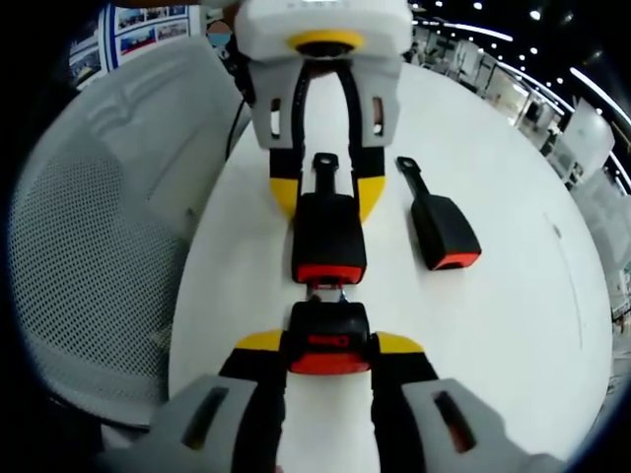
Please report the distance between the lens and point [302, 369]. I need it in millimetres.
about 104 mm
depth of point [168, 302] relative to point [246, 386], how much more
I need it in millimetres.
about 94 mm
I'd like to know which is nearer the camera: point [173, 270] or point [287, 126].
point [287, 126]
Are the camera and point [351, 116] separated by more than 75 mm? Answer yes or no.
yes
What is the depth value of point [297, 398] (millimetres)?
about 107 mm
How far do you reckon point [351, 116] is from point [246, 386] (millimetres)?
about 153 mm
